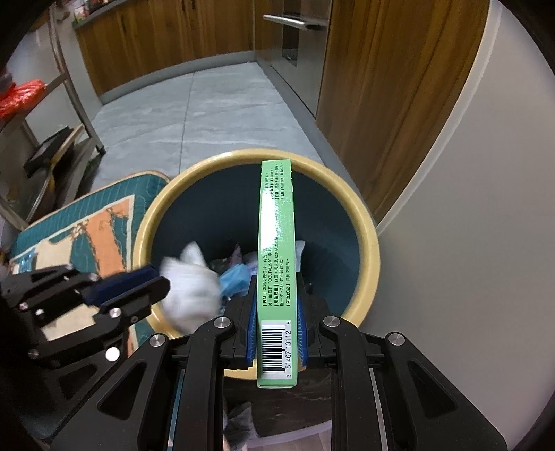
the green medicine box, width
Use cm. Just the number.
1.8
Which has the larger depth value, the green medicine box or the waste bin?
waste bin
